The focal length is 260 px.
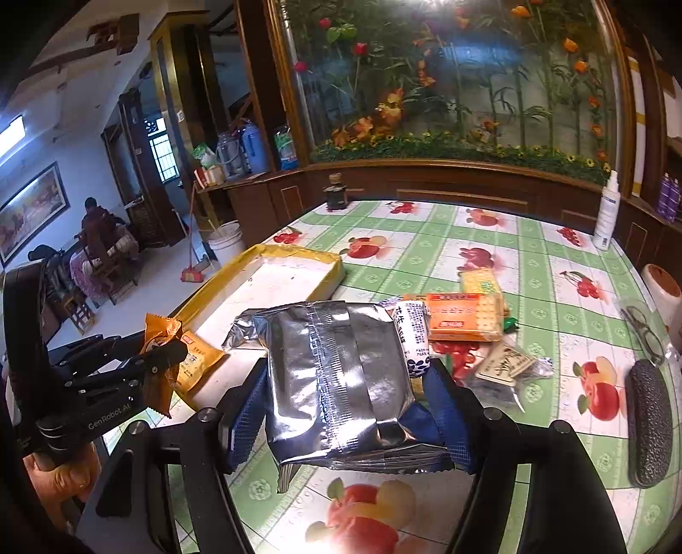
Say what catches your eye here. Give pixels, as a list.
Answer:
- white spray bottle [605, 213]
- black glasses case [646, 422]

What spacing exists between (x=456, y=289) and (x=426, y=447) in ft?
0.981

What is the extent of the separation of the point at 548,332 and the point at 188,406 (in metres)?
0.457

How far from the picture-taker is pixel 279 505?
0.547ft

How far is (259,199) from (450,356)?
156.3 cm

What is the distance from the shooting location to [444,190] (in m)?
1.145

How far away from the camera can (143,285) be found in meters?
2.332

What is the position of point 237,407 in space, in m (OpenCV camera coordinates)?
(-0.037, 0.038, 0.077)

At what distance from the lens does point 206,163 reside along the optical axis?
1.618 m

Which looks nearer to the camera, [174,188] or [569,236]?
[569,236]

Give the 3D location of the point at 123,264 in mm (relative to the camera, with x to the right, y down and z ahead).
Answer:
(-2747, -363, 2317)

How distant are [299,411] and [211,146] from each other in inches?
90.86

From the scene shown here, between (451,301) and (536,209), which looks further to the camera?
(536,209)

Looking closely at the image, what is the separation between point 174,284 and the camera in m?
2.171

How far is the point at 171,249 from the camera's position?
297.8 centimetres

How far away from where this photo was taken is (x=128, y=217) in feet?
10.569

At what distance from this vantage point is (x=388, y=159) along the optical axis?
1186mm

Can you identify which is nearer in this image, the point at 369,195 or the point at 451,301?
the point at 451,301
